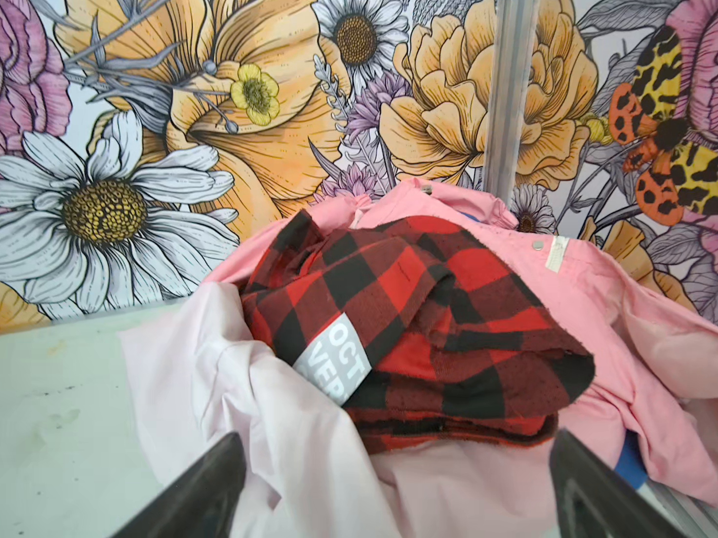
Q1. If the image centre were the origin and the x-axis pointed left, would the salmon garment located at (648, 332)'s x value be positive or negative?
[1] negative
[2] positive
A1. 1

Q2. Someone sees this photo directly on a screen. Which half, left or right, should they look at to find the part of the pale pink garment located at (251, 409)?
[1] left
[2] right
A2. 1

